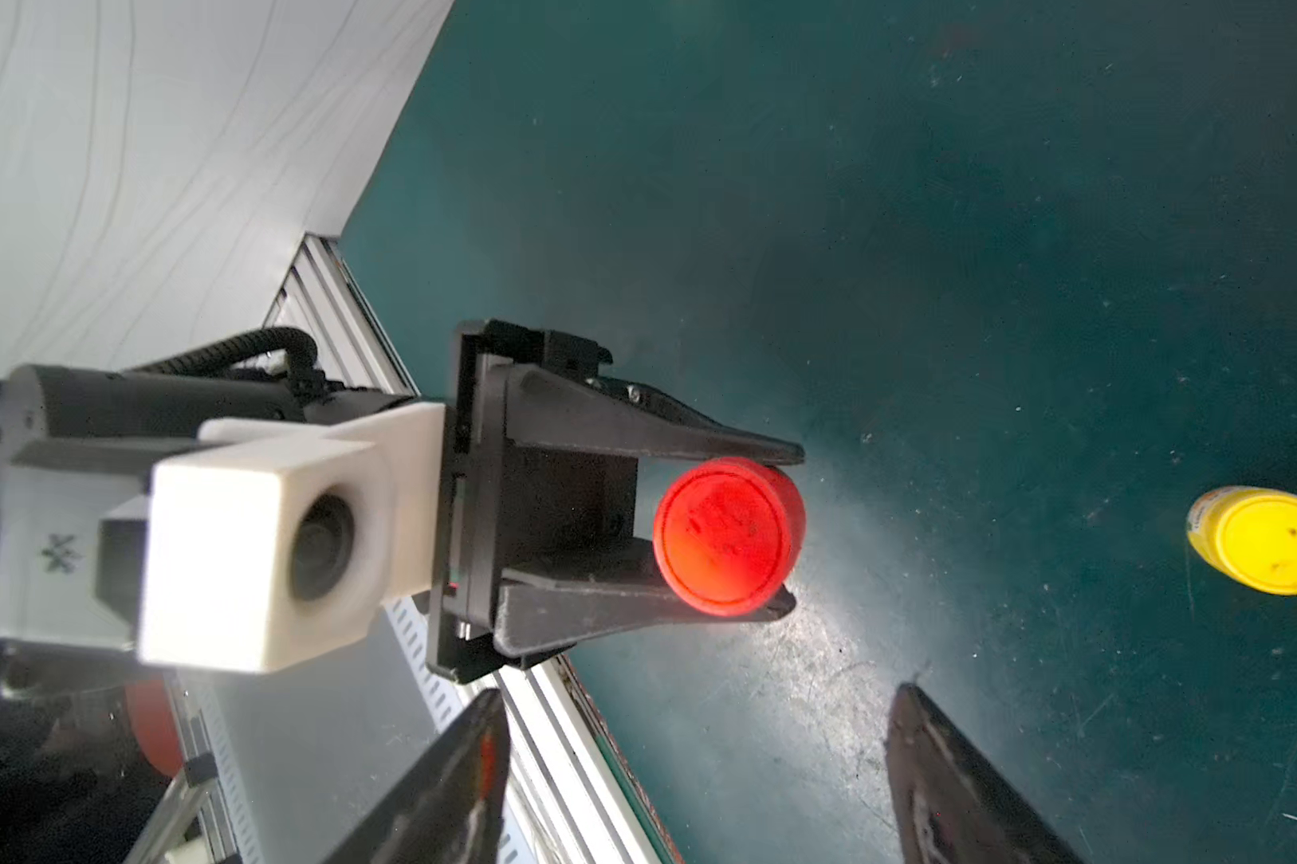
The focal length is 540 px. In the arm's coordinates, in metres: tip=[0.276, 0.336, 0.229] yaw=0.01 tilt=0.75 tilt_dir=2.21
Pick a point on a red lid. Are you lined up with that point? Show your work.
Red lid: at (729, 529)
Where the gripper would land if lowered straight down: (888, 564)
Offset right in the image ≈ -0.005 m
Offset up in the image ≈ 0.029 m
Image right, in the arm's axes = (cos(yaw), sin(yaw)) = (cos(0.01), sin(0.01)) = (1.000, 0.010)
Image up, in the arm's axes = (-sin(yaw), cos(yaw)) = (-0.010, 1.000)
Move = offset right · image right + offset up · image up = -0.005 · (1.000, 0.010) + 0.029 · (-0.010, 1.000) = (-0.005, 0.029) m
New position = tip + move = (0.276, 0.336) + (-0.005, 0.029) = (0.271, 0.365) m
Distance to move = √((-0.005)² + 0.029²) = 0.029 m
Lined up (within 0.02 m)? 0.029 ≥ 0.02, so no
